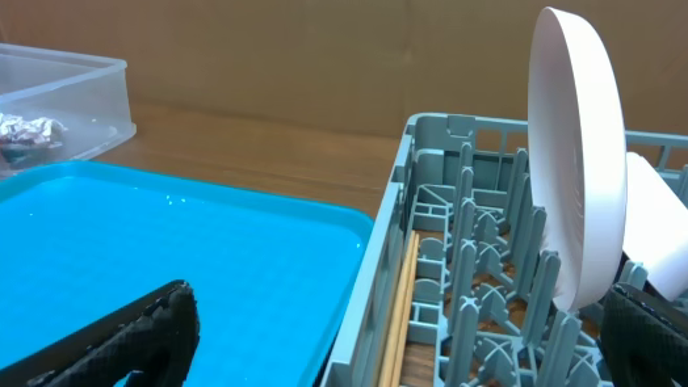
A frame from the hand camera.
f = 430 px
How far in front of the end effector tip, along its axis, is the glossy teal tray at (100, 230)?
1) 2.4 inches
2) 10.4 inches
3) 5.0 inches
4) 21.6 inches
2
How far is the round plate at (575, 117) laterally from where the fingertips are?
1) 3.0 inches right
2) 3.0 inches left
1
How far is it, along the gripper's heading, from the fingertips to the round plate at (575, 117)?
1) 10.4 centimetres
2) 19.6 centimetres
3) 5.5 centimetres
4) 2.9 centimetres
1
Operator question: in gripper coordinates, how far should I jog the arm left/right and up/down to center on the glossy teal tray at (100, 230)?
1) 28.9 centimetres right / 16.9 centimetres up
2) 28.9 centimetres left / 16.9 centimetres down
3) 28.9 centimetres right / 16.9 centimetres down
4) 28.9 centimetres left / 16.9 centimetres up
2
